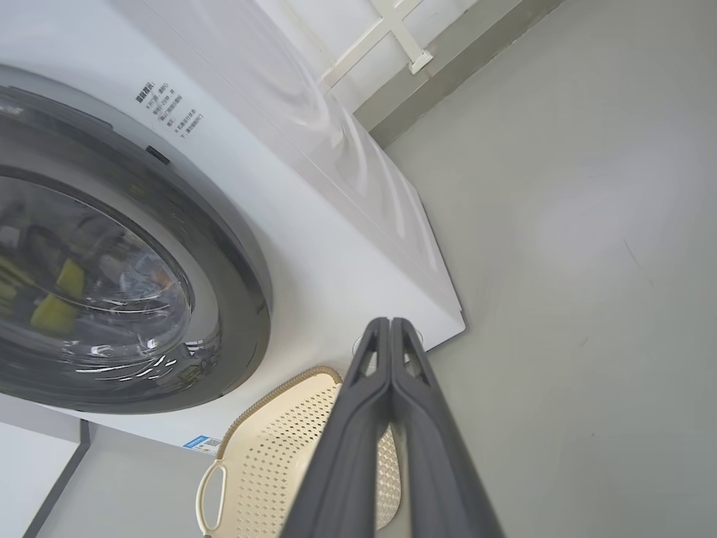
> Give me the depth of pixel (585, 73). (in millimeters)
I'd say 647 mm.
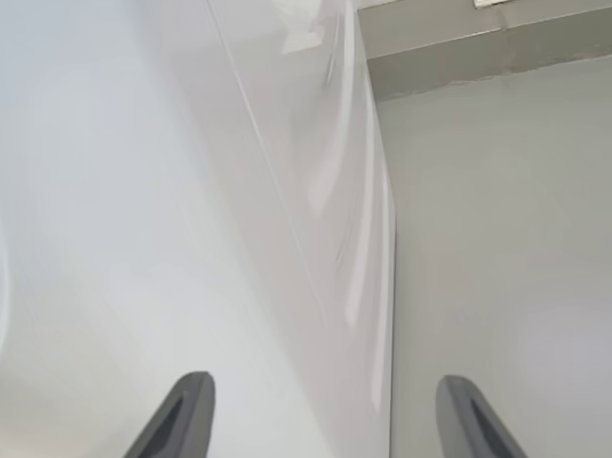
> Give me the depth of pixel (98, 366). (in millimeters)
I'd say 252 mm.
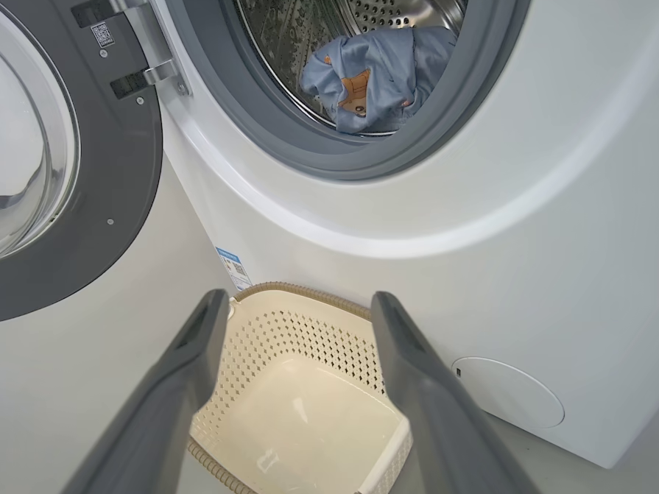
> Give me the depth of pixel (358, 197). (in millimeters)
I'd say 338 mm.
